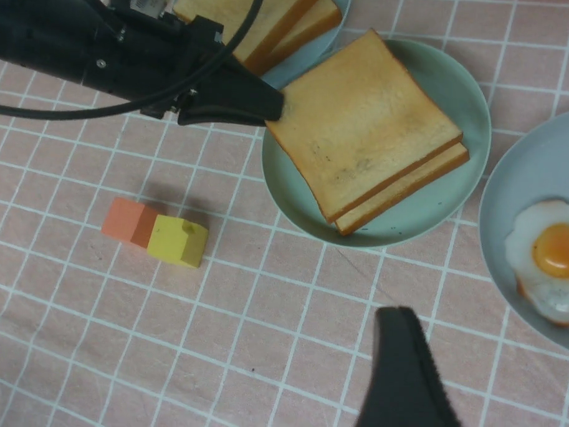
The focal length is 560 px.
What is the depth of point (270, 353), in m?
0.452
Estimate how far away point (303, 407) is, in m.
0.430
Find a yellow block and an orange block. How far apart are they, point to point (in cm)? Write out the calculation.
Yellow block: at (176, 247), depth ≈ 47.2 cm
Orange block: at (129, 222), depth ≈ 49.2 cm
Difference in the image plane ≈ 4.9 cm
Depth difference = 49.2 - 47.2 = 2.0 cm
Distance = √(difference in the image plane² + depth difference²) = √(4.9² + 2.0²) = 5.3 cm
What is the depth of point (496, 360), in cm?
39.7
